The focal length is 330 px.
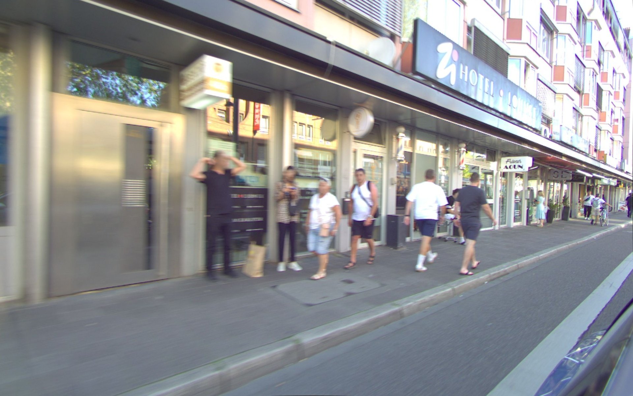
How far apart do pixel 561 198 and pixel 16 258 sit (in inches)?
908

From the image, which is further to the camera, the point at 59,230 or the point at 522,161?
the point at 522,161

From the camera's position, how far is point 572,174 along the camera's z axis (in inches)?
741

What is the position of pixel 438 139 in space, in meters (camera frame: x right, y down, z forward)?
(3.68, -1.54, 9.57)

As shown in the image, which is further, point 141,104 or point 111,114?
point 141,104

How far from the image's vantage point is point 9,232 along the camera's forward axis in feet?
11.7

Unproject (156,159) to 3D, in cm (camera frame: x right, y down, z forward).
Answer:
(-214, -46, 447)

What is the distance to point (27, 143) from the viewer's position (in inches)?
142

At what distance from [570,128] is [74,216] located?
21.8 meters

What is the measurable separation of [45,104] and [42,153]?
1.74 ft

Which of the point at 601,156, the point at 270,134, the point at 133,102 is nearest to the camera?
the point at 133,102

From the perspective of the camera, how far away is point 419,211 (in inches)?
237

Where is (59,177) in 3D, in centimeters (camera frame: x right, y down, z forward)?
(-293, -18, 379)

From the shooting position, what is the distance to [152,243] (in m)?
4.46

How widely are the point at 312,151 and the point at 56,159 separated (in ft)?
13.1

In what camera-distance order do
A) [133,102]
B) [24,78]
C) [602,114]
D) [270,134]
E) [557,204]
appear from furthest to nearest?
[602,114] → [557,204] → [270,134] → [133,102] → [24,78]

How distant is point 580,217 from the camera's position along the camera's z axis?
64.5 feet

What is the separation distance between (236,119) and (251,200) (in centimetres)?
503

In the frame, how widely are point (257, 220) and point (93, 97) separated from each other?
2.86m

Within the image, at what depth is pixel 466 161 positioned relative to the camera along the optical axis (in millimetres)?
10729

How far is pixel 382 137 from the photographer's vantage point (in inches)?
314

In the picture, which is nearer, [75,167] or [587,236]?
[75,167]

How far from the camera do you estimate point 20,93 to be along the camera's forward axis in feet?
11.8
